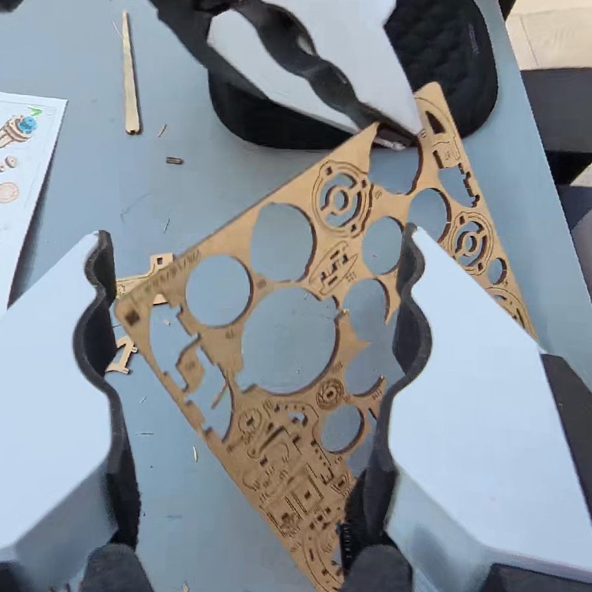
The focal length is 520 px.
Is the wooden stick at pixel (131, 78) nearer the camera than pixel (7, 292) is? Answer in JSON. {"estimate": false}
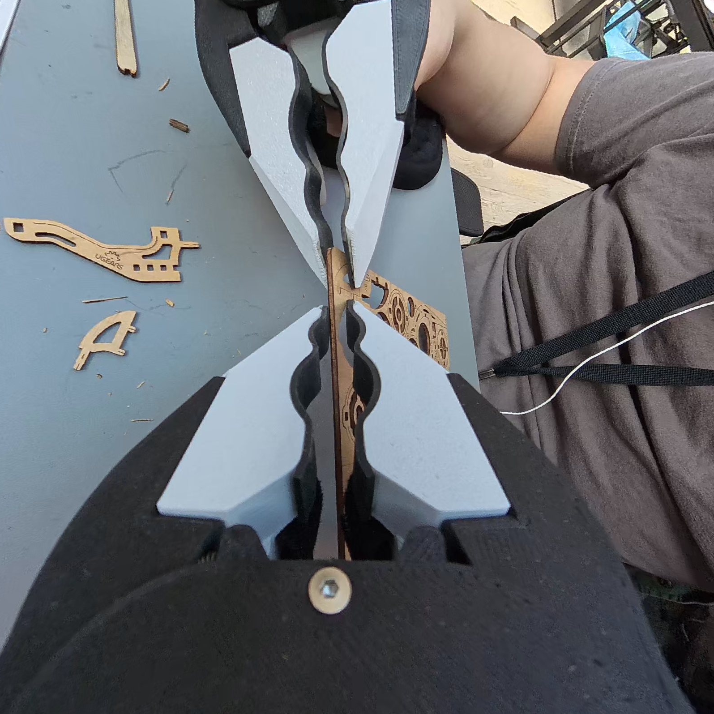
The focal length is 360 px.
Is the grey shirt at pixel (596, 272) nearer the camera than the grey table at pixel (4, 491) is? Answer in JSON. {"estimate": false}
